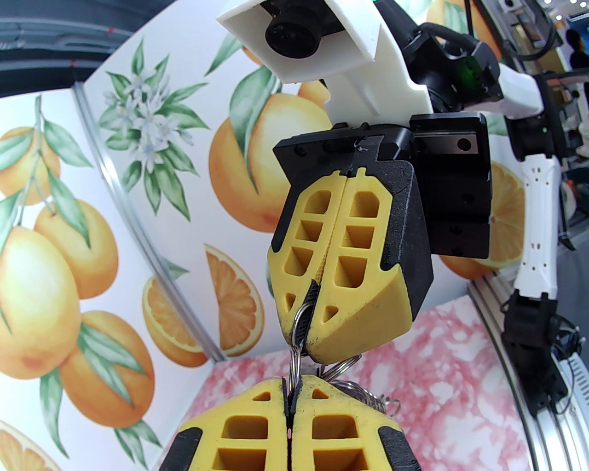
The estimated depth of the point at 81,186 from the camera is 0.642 metres.
The segment joining the point at 470,432 and the point at 81,186 has a length of 0.940 metres.
Ranking the point at 327,389 and the point at 286,244 by depth, the farther comes out as the point at 286,244.
The estimated depth of the point at 257,393 from the camera is 0.078 metres.
